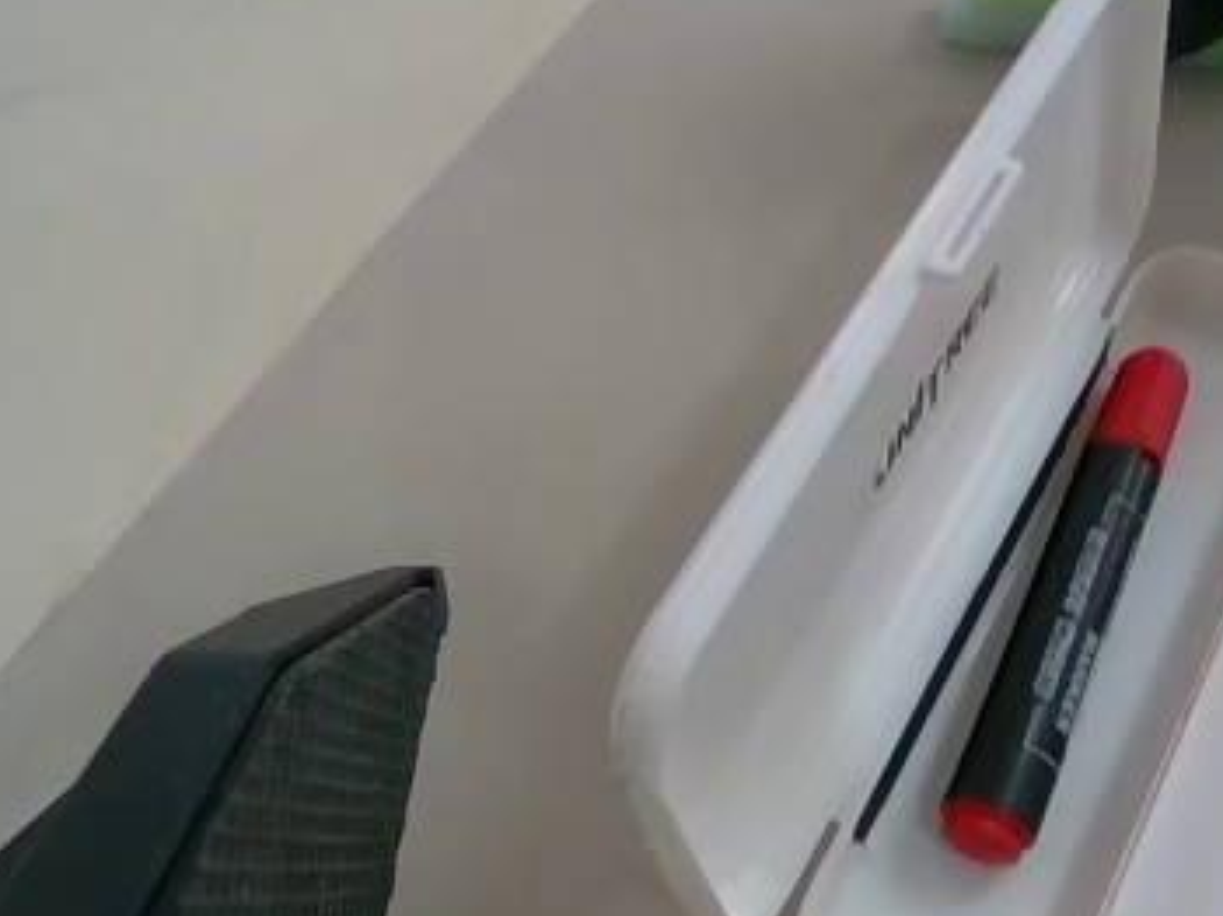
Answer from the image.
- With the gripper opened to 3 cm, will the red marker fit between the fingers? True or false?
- true
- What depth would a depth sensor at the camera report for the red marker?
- 26.0 cm
